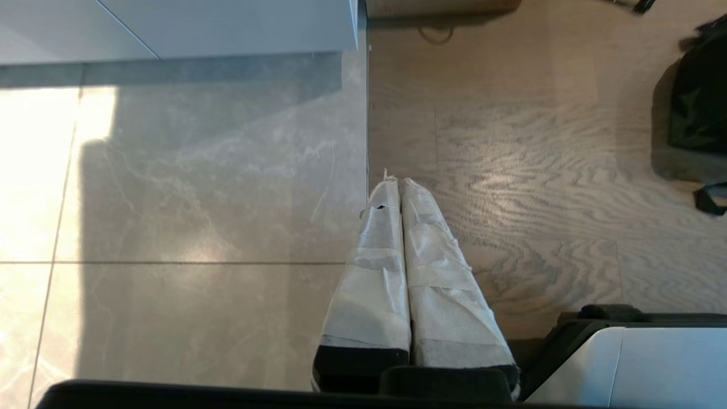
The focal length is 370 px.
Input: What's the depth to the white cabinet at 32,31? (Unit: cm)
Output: ~57.0 cm
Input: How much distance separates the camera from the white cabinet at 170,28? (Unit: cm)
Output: ~56.4 cm
